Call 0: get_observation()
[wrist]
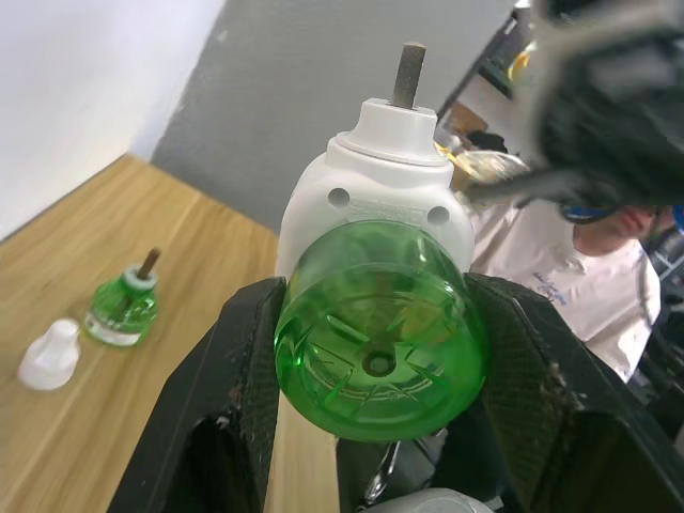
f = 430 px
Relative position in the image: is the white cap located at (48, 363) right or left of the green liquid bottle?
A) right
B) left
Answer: B
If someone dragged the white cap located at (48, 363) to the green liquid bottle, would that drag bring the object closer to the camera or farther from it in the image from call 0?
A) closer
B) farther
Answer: A
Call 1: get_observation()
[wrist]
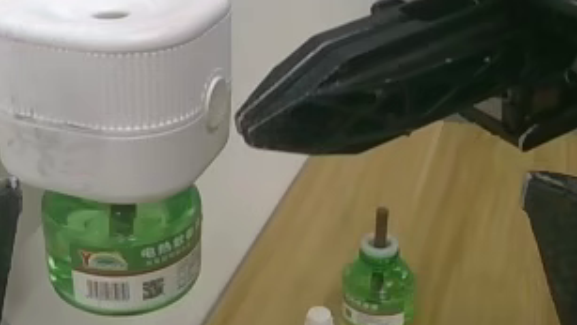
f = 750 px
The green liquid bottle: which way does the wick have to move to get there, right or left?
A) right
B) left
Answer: B
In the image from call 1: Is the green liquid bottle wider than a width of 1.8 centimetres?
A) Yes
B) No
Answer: A
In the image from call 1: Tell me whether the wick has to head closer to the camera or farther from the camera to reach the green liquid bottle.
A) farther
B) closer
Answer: B
